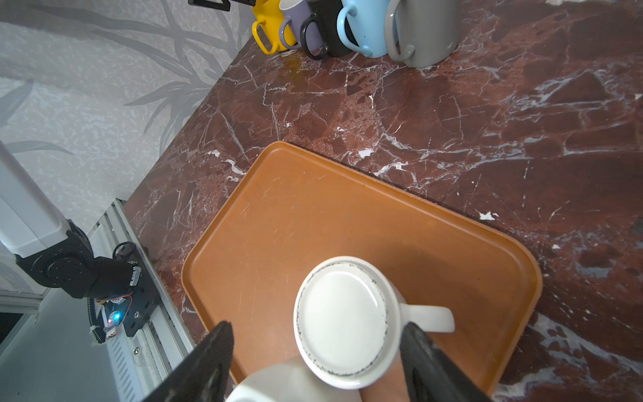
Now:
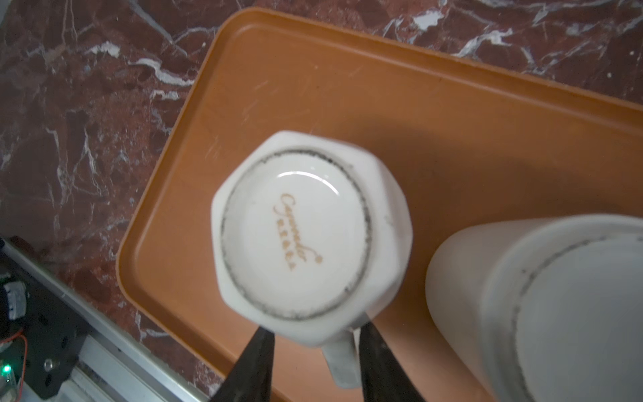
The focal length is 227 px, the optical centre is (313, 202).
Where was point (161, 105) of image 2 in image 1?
[229, 184]
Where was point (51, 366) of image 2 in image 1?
[137, 316]
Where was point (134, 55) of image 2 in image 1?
[225, 157]
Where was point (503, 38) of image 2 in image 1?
[402, 166]
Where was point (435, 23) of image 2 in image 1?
[368, 155]
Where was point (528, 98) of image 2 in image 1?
[407, 202]
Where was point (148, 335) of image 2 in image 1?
[185, 311]
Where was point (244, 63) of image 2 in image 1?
[271, 167]
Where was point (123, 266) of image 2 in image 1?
[186, 268]
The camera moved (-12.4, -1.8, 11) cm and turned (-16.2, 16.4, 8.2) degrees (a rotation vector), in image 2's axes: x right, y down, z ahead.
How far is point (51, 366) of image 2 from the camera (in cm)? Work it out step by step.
Match in image 1: (137, 316)
Lens distortion: small, but non-square pixels can throw off triangulation
Estimated depth ≈ 20.6 cm
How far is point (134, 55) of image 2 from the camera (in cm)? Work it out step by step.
Match in image 1: (225, 157)
Lens distortion: small, but non-square pixels can throw off triangulation
Estimated depth ≈ 25.2 cm
